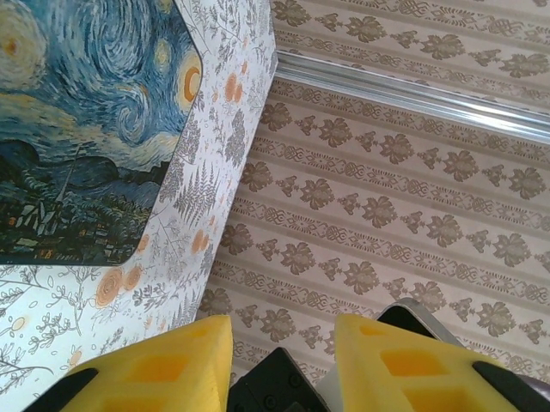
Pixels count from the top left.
From the viewpoint of this photo, the patterned wall at (x=387, y=197) is 69.6 cm away.
The estimated depth of the dark blue swirl-print mat at (x=77, y=129) from the camera is 12.1 cm.
The spot at (x=97, y=144) appears at a camera distance of 13.3 cm.
Given the spot at (x=24, y=93) and the spot at (x=201, y=157), the farther one from the lens is the spot at (x=201, y=157).
As for the spot at (x=180, y=83) and the spot at (x=479, y=124), the farther away is the spot at (x=479, y=124).
